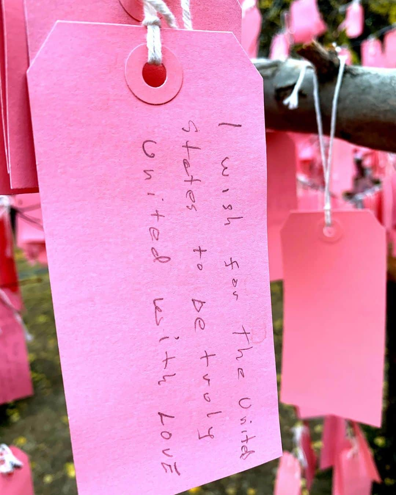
Find the depth of the white string at (333,131). I need it in inches. ~12.3in
the camera and the red tag at (334,314) more than 20in apart? No
closer to camera: the spot at (300,394) or the spot at (35,102)? The spot at (35,102)
